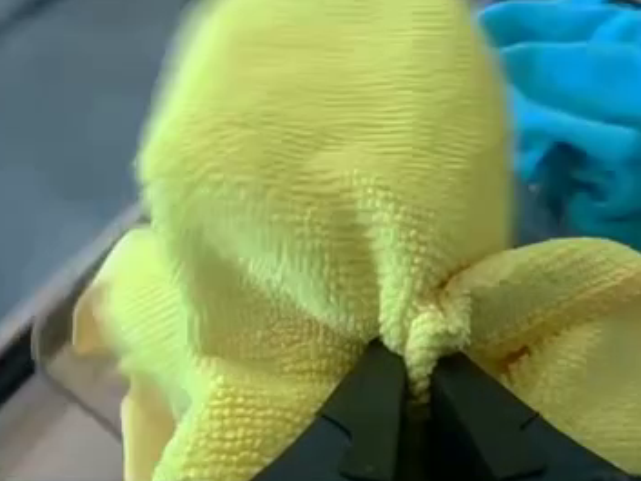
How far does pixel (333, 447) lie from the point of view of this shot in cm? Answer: Pixel (333, 447) appears at a camera distance of 6.5 centimetres.
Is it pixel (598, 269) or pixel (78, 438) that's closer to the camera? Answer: When pixel (598, 269) and pixel (78, 438) are compared by distance to the camera, the closer is pixel (598, 269).
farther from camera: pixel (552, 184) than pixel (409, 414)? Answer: Yes
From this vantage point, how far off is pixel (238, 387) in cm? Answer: The distance between the camera and pixel (238, 387) comes out to 10.1 centimetres.
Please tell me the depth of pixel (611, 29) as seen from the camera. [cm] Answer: The distance from the camera to pixel (611, 29) is 35.5 centimetres.
